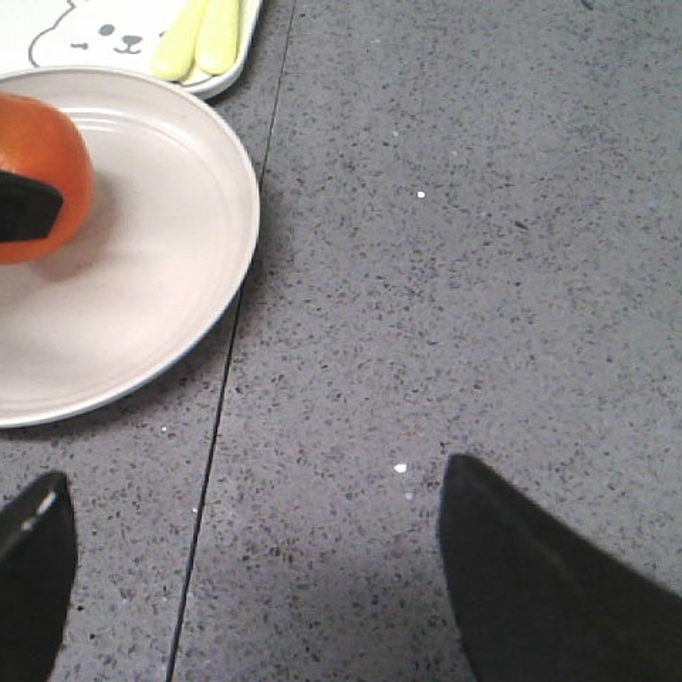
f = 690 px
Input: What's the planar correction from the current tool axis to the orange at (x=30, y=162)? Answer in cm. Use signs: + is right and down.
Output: -9, -3
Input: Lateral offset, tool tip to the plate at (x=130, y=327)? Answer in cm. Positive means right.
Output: -5
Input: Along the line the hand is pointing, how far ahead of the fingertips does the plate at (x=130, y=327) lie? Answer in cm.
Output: 18
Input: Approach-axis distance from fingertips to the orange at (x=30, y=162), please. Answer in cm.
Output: 19
